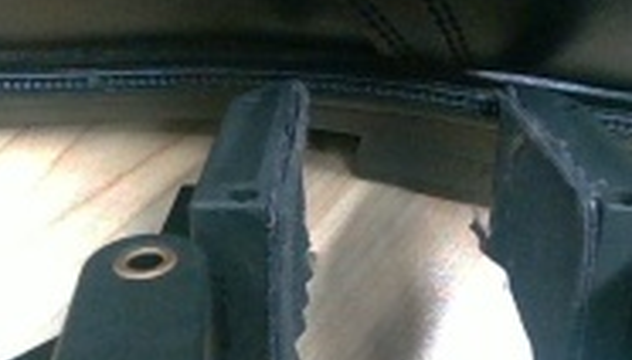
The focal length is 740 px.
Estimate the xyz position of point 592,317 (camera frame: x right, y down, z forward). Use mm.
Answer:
(30, 15, 80)

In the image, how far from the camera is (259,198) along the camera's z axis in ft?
0.240

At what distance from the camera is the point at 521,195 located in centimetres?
9.3

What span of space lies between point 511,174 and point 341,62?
0.088ft

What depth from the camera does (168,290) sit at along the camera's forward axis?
6.7 cm

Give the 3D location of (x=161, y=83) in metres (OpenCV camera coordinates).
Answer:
(-0.025, -0.016, 0.118)

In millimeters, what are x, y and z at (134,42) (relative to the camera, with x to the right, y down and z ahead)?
(-29, -22, 118)

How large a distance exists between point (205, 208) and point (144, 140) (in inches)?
2.83

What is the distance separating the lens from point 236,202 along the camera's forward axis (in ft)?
0.239

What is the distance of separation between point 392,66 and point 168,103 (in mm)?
39

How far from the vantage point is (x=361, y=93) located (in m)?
0.103

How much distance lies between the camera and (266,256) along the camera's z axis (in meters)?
0.074

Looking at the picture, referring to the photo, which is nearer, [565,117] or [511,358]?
[565,117]

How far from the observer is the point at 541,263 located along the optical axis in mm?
88

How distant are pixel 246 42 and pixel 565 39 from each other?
0.142 ft

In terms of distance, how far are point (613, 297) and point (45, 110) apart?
0.308 ft

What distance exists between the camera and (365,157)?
5.08 inches

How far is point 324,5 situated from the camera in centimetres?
10.6
